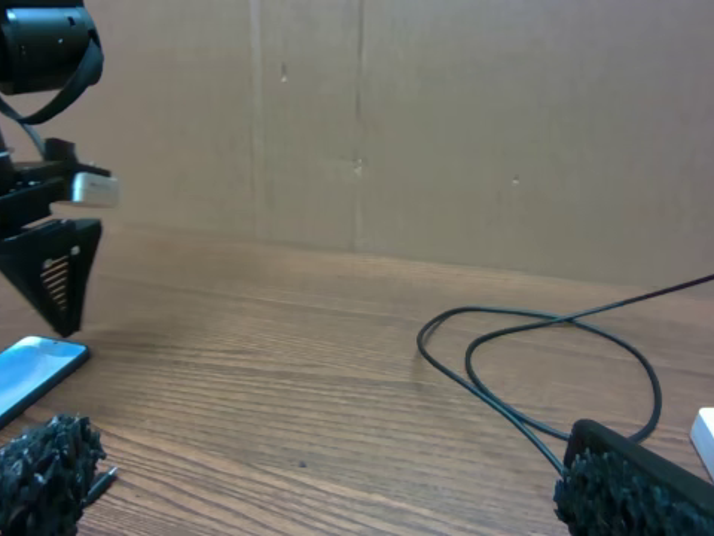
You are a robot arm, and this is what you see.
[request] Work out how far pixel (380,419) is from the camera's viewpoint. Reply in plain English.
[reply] 37.0 cm.
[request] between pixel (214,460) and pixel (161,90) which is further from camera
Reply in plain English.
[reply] It would be pixel (161,90).
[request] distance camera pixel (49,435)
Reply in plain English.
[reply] Close to 7.9 cm.
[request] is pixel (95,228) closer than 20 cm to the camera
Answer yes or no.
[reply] No.
